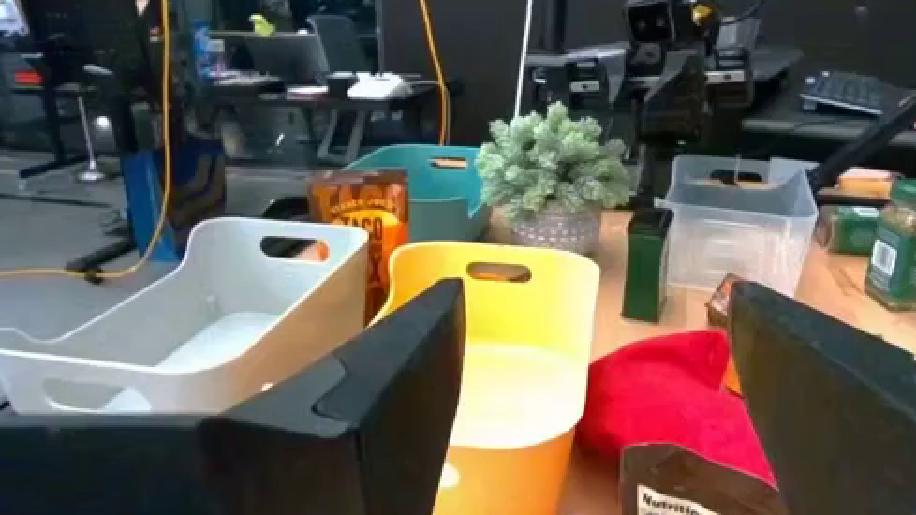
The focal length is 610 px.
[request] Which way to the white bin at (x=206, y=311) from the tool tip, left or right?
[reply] left
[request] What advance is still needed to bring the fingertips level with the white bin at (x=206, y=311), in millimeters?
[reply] 302
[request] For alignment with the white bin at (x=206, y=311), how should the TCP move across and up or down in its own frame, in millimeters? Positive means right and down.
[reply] -255, 175
